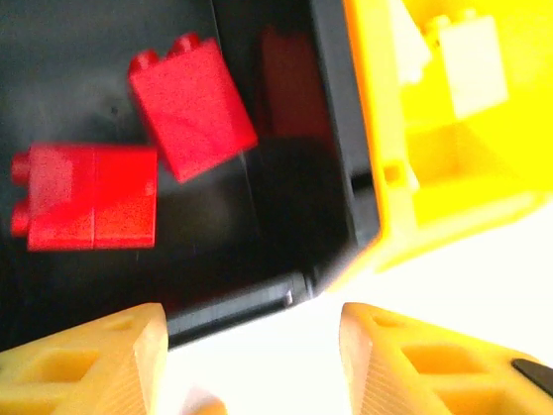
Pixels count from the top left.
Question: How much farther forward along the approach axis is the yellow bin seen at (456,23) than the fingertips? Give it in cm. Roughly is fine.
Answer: I'd say 11 cm.

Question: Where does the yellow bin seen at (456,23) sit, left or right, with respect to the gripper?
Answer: Should be right.

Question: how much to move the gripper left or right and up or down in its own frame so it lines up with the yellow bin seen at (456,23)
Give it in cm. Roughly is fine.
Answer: It's 9 cm to the right and 6 cm up in the gripper's frame.

